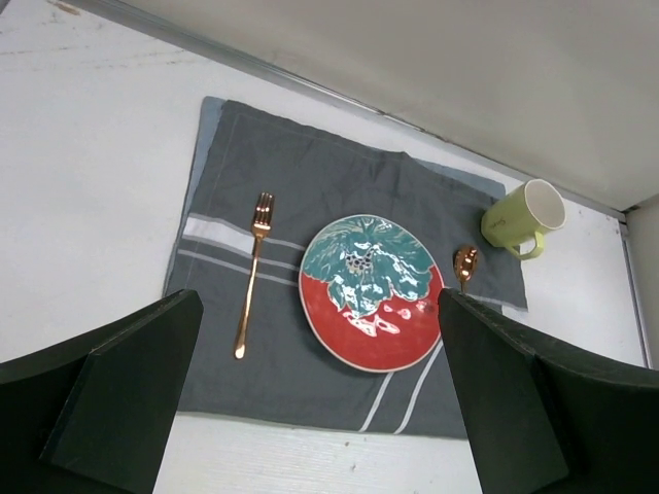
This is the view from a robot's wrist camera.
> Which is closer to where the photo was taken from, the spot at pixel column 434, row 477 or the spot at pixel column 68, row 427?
The spot at pixel column 68, row 427.
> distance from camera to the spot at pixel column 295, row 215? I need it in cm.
55 cm.
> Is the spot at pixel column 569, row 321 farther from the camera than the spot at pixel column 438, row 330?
Yes.
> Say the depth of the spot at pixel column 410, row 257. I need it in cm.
58 cm.
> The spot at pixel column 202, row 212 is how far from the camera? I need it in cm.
50 cm.
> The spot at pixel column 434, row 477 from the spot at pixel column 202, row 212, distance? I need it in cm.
44 cm.
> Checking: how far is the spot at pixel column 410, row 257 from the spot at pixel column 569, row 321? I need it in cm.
33 cm.
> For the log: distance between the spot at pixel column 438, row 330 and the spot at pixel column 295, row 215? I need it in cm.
25 cm.
